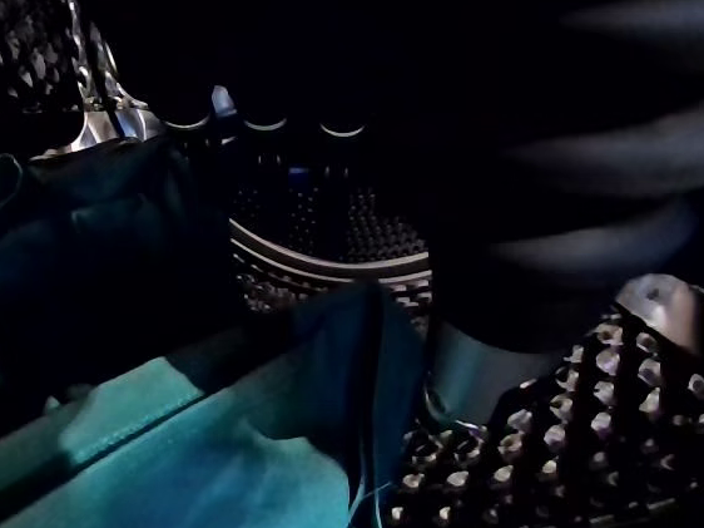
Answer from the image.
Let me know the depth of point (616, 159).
Around 4.3 centimeters
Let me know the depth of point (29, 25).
Around 29.9 centimeters
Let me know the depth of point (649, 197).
Around 4.6 centimeters
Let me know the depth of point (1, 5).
Around 29.2 centimeters
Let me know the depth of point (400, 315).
Around 10.3 centimeters
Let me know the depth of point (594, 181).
Around 4.5 centimeters
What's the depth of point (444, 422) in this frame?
Around 10.2 centimeters
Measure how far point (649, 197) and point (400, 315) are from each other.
Around 6.5 centimeters
